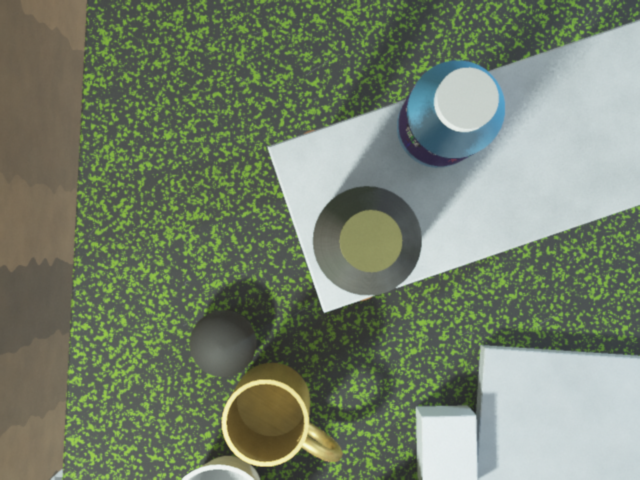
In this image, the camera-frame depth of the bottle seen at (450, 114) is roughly 52.3 centimeters.
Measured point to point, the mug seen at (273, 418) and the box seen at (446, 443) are 15.4 centimeters apart.
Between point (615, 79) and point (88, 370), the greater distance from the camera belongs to point (88, 370).
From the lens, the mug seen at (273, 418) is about 93.6 centimeters away.
